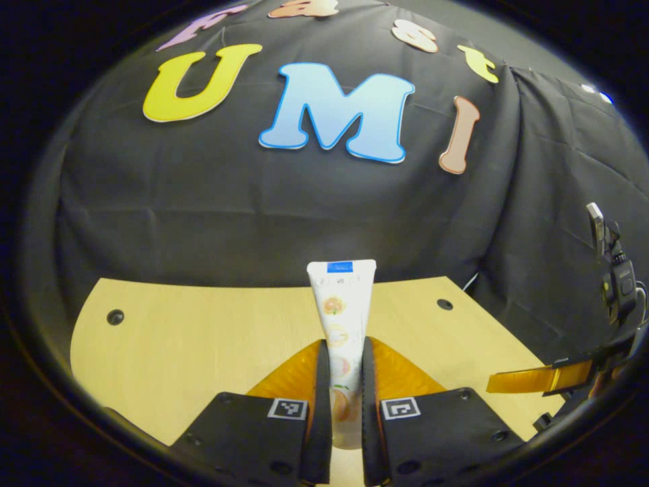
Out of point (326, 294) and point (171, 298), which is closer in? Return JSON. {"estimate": "point (326, 294)"}
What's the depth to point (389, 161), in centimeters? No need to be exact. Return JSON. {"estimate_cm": 61}
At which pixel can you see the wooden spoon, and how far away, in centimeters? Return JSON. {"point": null, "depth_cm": null}
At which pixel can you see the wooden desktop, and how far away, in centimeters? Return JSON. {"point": [196, 337], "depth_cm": 36}
